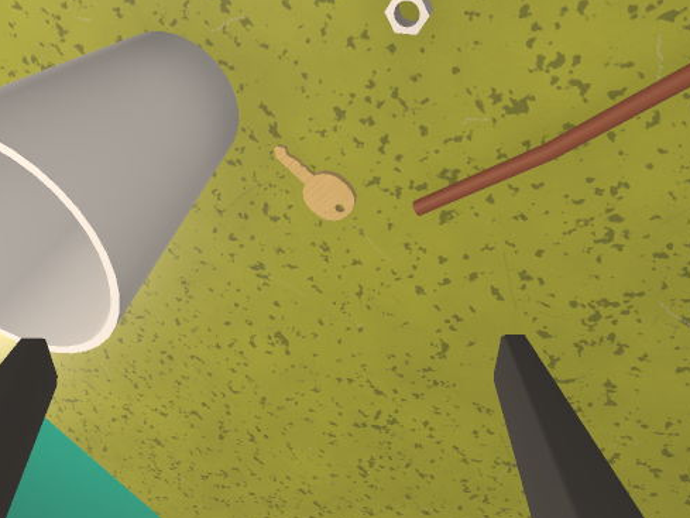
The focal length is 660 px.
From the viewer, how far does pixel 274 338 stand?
34.2cm

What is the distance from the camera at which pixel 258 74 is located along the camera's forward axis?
25.2 cm

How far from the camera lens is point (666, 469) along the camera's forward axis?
309 millimetres

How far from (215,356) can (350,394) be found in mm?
79

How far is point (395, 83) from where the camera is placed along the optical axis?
238 millimetres

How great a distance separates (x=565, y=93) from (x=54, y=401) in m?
0.397

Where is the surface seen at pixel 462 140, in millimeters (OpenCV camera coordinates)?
(42, -43, 243)

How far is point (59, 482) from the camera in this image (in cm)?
249.8

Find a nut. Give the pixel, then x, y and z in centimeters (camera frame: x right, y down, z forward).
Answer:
(397, 16), at (1.7, -8.0, 21.9)

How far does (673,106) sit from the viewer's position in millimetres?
213

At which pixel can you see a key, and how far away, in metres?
(321, 187), 0.271 metres

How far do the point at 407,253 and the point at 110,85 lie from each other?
0.136m

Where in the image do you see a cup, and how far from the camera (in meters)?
[93,151], 0.184 meters

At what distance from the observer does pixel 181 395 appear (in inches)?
15.84

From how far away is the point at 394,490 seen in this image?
1.275 feet

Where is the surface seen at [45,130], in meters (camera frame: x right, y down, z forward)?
(-0.081, -0.035, 0.177)
